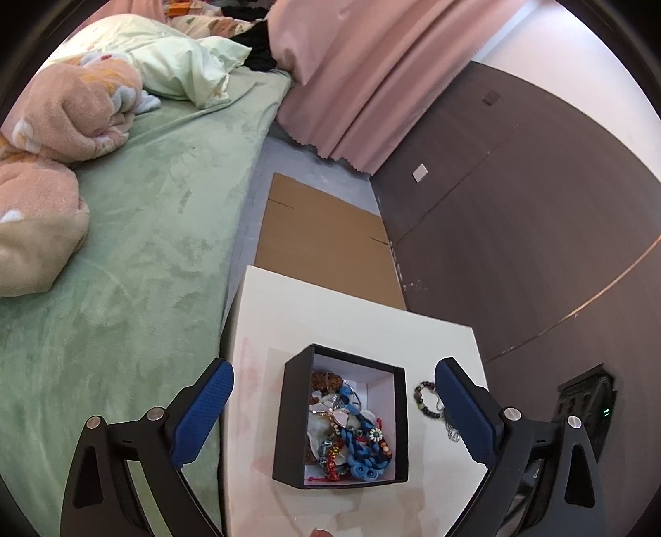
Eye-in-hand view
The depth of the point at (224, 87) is 51.3 cm.
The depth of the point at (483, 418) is 6.4 cm.
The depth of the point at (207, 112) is 40.5 cm.
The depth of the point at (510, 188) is 74.8 cm.
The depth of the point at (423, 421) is 28.9 cm.
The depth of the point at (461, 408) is 7.9 cm.
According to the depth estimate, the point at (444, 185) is 107.0 cm from the camera.
